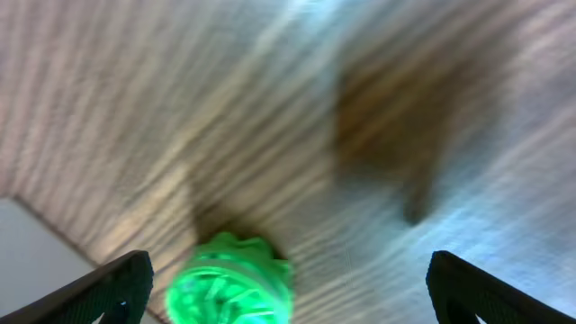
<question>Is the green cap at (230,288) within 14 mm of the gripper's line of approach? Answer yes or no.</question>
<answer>No</answer>
